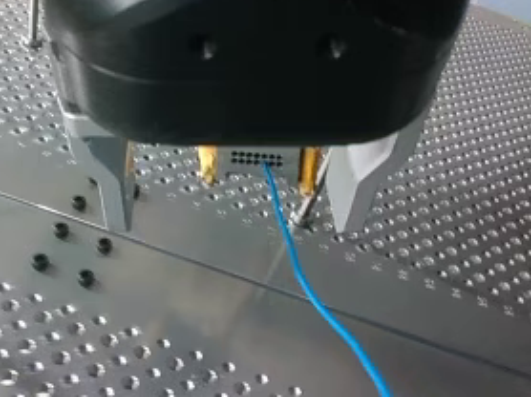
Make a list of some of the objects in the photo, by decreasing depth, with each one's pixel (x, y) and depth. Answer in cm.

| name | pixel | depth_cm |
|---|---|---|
| black screw | [104, 245] | 38.4 |
| black screw | [60, 229] | 38.3 |
| black screw | [41, 262] | 35.7 |
| black screw | [86, 279] | 35.5 |

